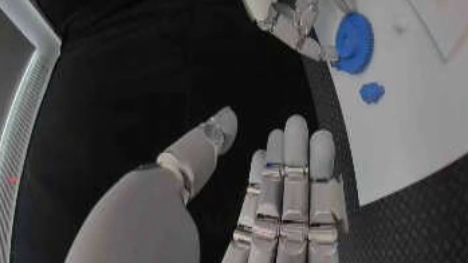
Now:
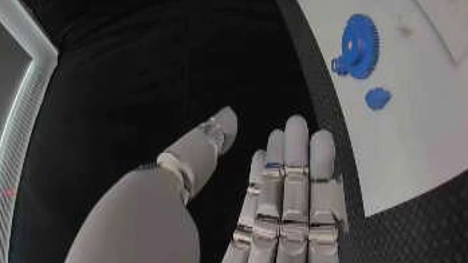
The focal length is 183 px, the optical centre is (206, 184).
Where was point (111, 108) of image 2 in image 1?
[115, 97]
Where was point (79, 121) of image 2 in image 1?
[82, 110]
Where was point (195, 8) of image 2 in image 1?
[199, 1]
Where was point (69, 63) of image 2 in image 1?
[72, 53]
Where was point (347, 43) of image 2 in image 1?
[342, 39]
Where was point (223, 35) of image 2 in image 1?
[226, 29]
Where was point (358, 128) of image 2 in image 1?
[352, 121]
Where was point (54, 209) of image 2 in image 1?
[56, 197]
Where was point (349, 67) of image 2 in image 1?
[343, 63]
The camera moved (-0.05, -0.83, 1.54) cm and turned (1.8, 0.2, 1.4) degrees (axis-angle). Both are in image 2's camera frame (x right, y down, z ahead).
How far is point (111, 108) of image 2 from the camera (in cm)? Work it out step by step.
Match in image 1: (115, 97)
Lens distortion: too large to triangulate
Estimated depth ≈ 87.6 cm
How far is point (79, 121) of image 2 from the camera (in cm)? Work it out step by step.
Match in image 1: (82, 110)
Lens distortion: too large to triangulate
Estimated depth ≈ 91.5 cm
